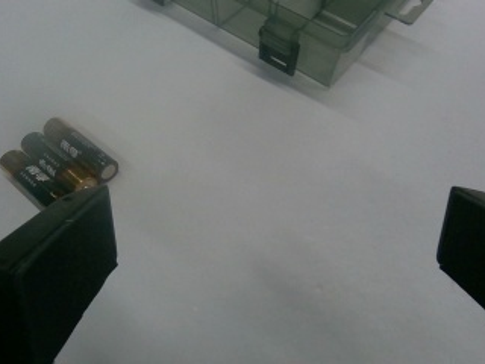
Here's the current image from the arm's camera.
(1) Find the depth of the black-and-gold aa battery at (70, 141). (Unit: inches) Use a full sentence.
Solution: The black-and-gold aa battery at (70, 141) sits 7.2 inches from the camera.
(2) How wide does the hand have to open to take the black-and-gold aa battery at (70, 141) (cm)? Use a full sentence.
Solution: To grasp the black-and-gold aa battery at (70, 141), the gripper must open about 1.3 centimetres.
